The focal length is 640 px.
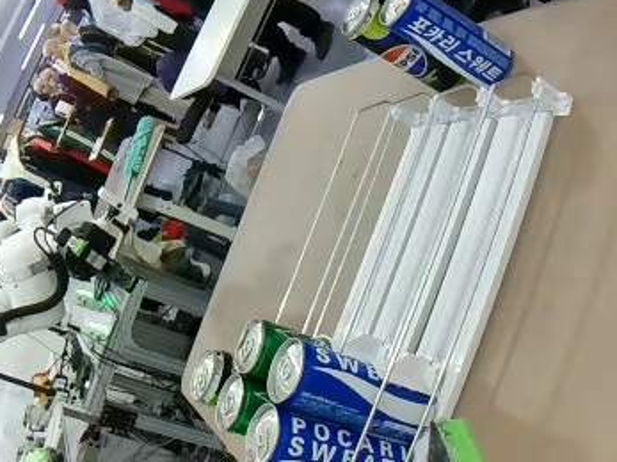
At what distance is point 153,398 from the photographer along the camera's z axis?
2.828 m

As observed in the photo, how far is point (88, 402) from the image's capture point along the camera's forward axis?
250.0cm

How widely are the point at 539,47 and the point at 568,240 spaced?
219 millimetres

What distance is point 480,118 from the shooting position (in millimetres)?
598

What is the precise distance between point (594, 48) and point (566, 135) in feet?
0.284

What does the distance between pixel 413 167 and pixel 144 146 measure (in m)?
1.838

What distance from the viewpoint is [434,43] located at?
59.2 centimetres

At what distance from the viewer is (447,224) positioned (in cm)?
60.0

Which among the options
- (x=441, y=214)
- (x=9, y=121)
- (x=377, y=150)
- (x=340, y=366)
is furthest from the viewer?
(x=9, y=121)

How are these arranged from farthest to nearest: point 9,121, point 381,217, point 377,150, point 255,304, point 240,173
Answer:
point 9,121
point 240,173
point 255,304
point 377,150
point 381,217

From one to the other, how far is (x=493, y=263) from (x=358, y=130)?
386mm

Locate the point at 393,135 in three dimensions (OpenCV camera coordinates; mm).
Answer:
(103, -115, 771)

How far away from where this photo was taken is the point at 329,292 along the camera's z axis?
0.757 m

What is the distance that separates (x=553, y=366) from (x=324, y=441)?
0.179 metres

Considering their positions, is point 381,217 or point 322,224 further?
point 322,224

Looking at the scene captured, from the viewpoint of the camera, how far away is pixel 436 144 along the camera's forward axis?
666 millimetres

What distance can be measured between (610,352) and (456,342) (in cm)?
15.3

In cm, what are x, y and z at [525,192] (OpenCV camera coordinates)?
(18.2, -3.4, 52.4)

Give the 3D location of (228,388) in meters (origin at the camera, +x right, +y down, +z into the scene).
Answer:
(-0.071, 0.140, 0.561)

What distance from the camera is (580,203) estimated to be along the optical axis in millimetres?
472

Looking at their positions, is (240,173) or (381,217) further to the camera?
(240,173)

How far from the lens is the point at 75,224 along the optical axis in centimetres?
101.3

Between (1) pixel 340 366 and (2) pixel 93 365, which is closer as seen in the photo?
(1) pixel 340 366
